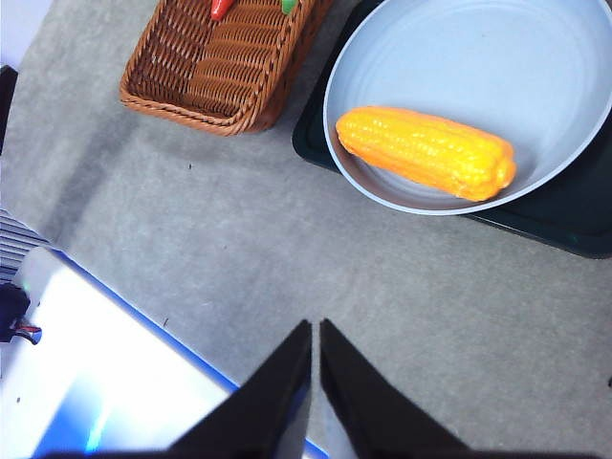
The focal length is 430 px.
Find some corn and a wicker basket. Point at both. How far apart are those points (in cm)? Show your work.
Corn: at (425, 152), depth ~ 28.2 cm
Wicker basket: at (226, 67), depth ~ 46.1 cm
Gap across the image ~ 20.6 cm
Depth gap = 46.1 - 28.2 = 17.9 cm
Straight-line distance = sqrt(gap across the image**2 + depth gap**2) = sqrt(20.6**2 + 17.9**2) = 27.3 cm
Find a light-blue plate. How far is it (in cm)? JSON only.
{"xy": [459, 57], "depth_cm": 33.5}
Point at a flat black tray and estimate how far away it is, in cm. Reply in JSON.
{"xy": [565, 225], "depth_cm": 27.0}
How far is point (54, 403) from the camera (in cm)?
44.4
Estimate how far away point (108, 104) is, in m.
0.557
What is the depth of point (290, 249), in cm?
36.7
